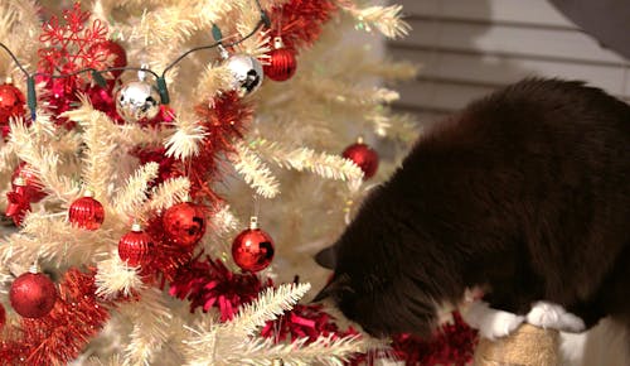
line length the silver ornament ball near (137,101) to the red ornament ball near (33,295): 0.30 m
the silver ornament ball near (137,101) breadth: 0.06 m
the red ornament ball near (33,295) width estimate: 0.06 m
